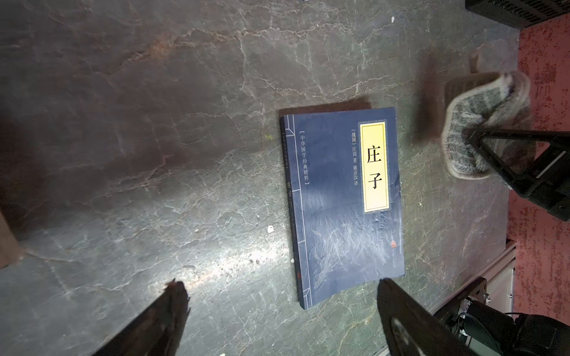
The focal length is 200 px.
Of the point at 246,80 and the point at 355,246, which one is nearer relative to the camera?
the point at 246,80

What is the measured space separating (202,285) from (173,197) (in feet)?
0.245

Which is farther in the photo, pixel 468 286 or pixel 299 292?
pixel 468 286

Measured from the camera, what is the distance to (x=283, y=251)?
20.5cm

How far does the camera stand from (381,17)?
0.804 ft

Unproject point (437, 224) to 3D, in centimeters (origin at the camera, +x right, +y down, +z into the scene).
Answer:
(26.6, 7.7, 34.4)

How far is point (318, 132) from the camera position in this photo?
7.86 inches

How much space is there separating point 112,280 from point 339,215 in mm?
200

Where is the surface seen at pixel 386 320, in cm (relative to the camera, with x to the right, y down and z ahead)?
(4.6, 6.0, 8.9)

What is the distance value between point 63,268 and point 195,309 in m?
0.093

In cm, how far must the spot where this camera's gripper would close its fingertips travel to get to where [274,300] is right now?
12.8

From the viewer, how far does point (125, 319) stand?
14.5 centimetres

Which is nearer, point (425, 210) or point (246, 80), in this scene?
point (246, 80)

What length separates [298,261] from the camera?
204 millimetres

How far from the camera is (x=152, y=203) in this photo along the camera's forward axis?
14.8cm

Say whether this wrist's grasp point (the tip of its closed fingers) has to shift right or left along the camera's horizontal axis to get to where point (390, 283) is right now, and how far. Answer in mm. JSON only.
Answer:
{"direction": "right", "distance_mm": 47}

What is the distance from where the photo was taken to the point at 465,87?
0.801 ft

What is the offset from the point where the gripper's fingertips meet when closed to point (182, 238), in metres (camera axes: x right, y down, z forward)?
(-0.080, -0.005, 0.064)

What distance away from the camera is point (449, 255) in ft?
1.222

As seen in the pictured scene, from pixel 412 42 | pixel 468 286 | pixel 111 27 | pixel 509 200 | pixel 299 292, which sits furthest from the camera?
pixel 509 200

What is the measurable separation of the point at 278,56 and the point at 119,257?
199 mm

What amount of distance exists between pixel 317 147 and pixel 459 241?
39.2cm

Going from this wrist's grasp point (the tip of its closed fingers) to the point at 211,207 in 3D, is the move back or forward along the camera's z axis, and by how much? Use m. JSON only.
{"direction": "forward", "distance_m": 0.073}

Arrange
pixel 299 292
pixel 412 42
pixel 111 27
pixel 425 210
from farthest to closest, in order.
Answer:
pixel 425 210, pixel 412 42, pixel 299 292, pixel 111 27

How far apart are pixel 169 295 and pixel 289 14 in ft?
0.731

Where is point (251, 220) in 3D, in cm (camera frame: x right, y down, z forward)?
(-2.8, 3.8, 18.6)

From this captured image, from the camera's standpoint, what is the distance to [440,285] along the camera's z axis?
0.366 metres
